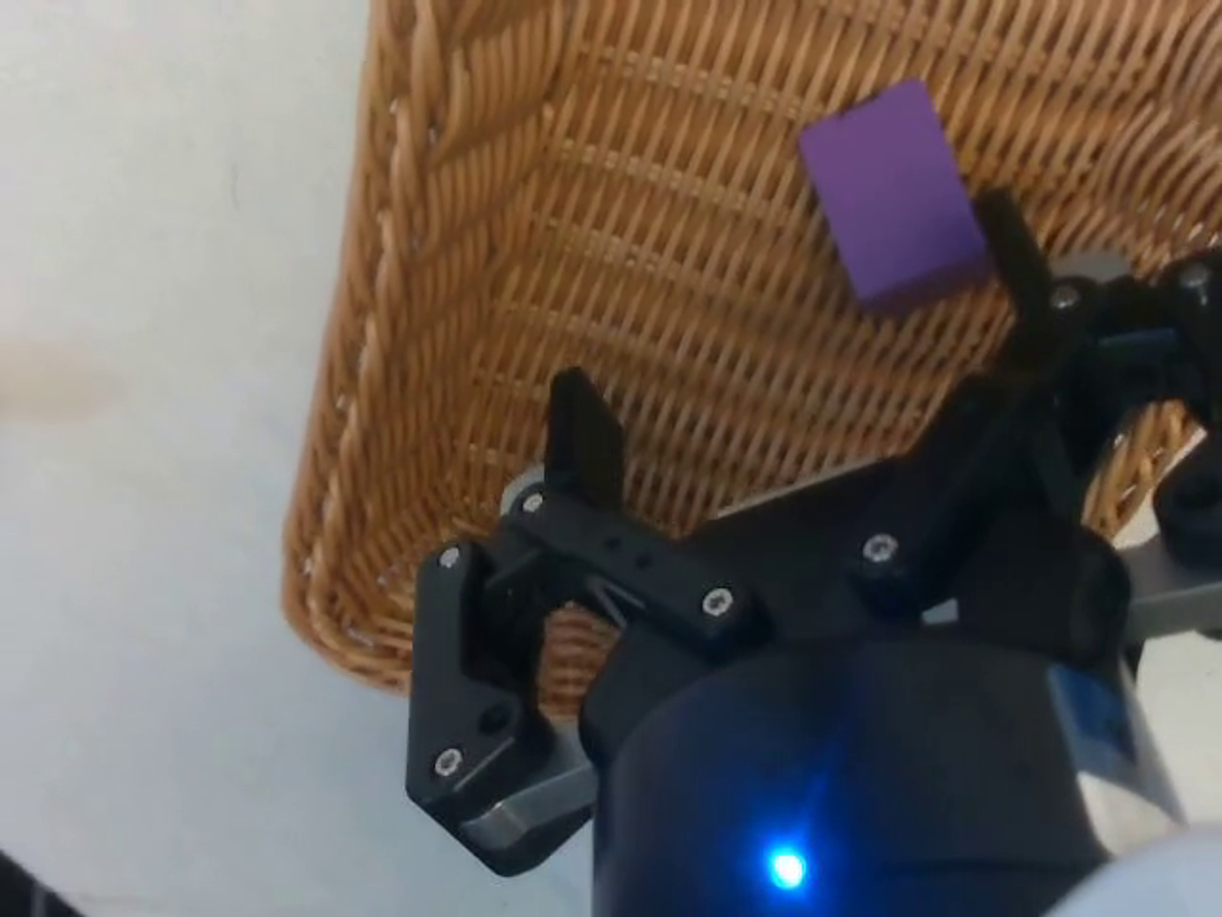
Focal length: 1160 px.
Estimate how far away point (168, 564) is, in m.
0.41
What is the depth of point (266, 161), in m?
0.31
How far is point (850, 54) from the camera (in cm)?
27.3
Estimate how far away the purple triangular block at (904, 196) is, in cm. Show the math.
Actual size ≈ 3.0 cm
Endpoints: (829, 226), (959, 176)
Apparent size = √((959 − 829)² + (226 − 176)²) = 139 px
Depth = focal length × actual size / apparent size = 1160 × 3.0 / 139 = 25.0 cm
